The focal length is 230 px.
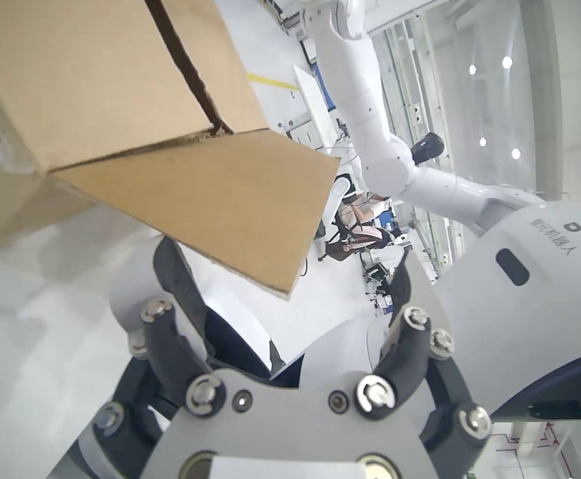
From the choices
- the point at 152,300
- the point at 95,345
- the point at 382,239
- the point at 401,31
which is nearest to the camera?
the point at 152,300

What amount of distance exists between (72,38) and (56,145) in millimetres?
63

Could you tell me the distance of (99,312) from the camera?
228 millimetres

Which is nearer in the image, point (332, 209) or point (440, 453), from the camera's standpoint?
point (440, 453)

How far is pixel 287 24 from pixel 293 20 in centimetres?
13.9

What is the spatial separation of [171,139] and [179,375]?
0.158m

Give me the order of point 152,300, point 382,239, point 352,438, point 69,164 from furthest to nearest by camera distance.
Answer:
point 382,239, point 69,164, point 152,300, point 352,438

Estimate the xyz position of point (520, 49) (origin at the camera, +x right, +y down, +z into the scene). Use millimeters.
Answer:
(4374, -3637, 3738)

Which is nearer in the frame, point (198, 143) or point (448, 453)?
point (448, 453)

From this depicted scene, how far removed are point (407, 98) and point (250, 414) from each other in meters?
7.715

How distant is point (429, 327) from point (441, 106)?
7.729 metres

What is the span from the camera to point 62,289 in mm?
205

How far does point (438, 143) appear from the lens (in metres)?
1.690

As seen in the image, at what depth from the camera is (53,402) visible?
0.176m

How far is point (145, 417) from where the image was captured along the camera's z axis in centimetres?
7.0

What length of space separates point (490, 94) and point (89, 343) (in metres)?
7.429

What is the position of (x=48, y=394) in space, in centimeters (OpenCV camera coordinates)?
(-20.8, 13.2, 17.5)

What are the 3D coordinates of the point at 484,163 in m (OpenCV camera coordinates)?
(5.056, -1.990, 5.723)

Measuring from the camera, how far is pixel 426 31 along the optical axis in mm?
4993

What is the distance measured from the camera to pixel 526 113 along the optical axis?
168.45 inches

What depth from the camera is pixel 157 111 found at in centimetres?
15.3

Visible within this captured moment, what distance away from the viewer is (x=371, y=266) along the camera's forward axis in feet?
16.728
